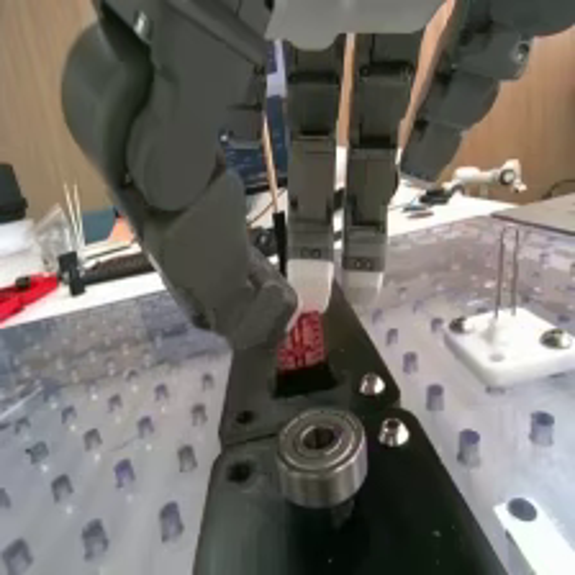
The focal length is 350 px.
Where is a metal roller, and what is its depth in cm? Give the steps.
Position in the image: (322, 455)
Edge pixels: (275, 460), (365, 460)
Span in pixels = 365 - 275 = 90 px
Actual span ≈ 2.2 cm
Distance from the camera = focal length * actual span / span in pixels = 350 * 2.2 / 90 = 8.6 cm
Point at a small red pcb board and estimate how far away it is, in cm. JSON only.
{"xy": [304, 345], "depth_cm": 14.7}
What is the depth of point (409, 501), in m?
0.091
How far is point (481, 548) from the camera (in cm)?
7.7
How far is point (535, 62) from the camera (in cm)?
242.3
